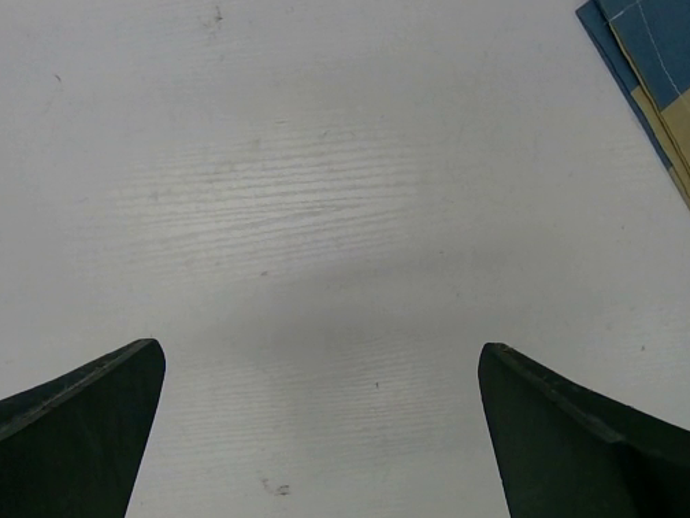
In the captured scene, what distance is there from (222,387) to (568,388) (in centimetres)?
23.8

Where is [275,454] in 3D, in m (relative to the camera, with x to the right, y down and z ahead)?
(-0.041, 0.115, 0.308)

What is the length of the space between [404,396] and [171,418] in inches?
5.38

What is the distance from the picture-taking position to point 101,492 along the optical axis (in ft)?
0.359

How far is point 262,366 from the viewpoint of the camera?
30.7cm

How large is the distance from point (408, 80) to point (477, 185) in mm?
71

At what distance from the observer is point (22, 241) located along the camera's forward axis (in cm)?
29.9

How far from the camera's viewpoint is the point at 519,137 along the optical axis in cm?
31.0

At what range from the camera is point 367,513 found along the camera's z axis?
31.1 cm

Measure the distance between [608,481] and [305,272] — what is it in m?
0.239

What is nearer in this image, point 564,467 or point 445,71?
point 564,467

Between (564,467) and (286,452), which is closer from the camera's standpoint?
(564,467)

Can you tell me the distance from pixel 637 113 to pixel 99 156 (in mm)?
307

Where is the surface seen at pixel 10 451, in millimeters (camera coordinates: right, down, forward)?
(-52, 30, 80)

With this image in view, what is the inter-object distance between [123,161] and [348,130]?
12.7 cm

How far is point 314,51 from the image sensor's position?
0.304 meters

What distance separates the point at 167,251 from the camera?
0.303 meters

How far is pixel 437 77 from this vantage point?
0.307 meters

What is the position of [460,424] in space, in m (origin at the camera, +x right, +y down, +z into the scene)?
(0.069, 0.098, 0.313)

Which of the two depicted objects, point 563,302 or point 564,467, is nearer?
point 564,467

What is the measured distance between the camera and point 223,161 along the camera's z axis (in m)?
0.303
